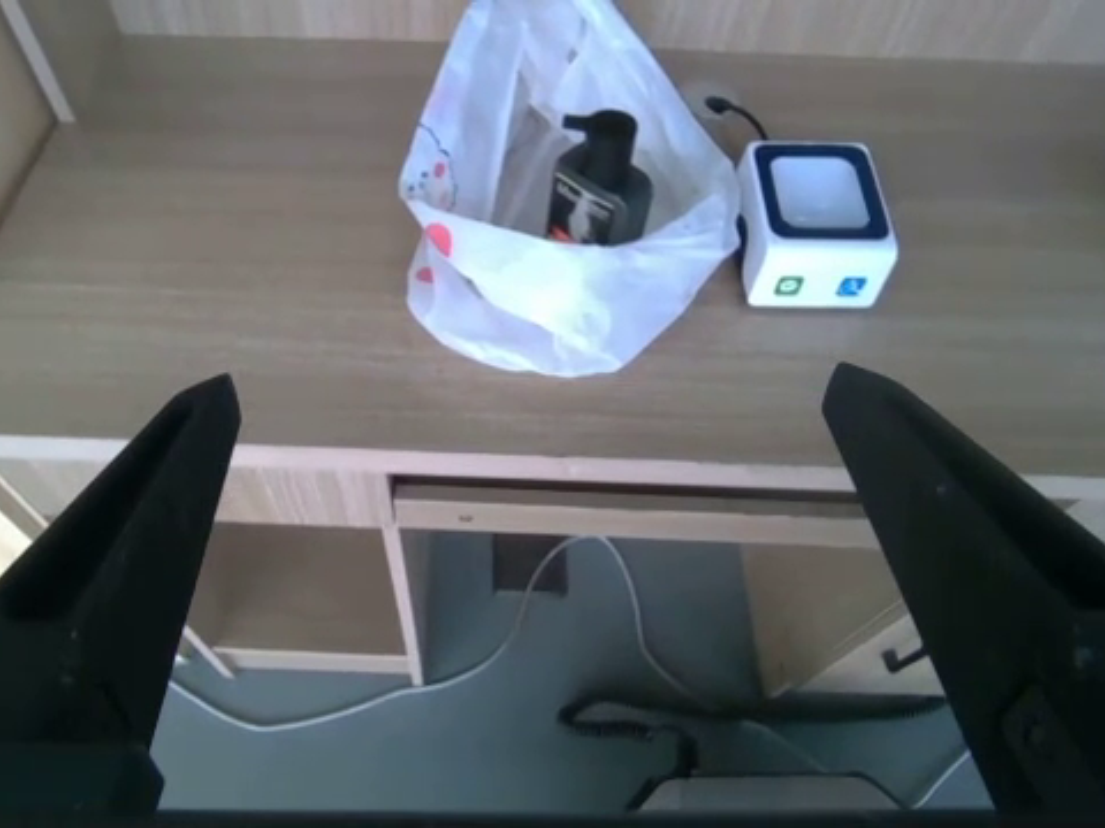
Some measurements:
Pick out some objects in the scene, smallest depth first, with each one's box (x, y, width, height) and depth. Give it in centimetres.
- black pump bottle: [546, 110, 105, 136]; 48.1 cm
- white plastic bag: [398, 0, 341, 377]; 56.0 cm

